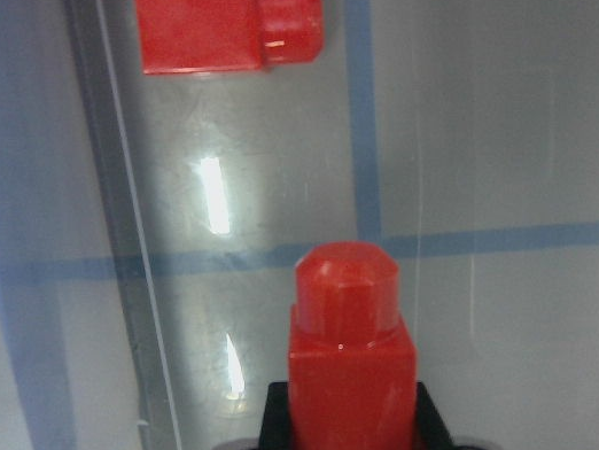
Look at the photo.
Q1. How far away does the red block at [348, 389] sit from the point where this was shot (cm)? No need to be exact. Write numbers in words.
A1. Thirteen centimetres

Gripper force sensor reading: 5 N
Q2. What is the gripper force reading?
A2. 5 N

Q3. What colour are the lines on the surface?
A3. The lines on the surface are blue.

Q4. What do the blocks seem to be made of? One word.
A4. Plastic

Q5. How far is the red block at [348, 389] to pixel [561, 44] (cm)? No need to be exact. Write numbers in words.
A5. Sixteen centimetres

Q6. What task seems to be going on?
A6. Picking up or stacking blocks

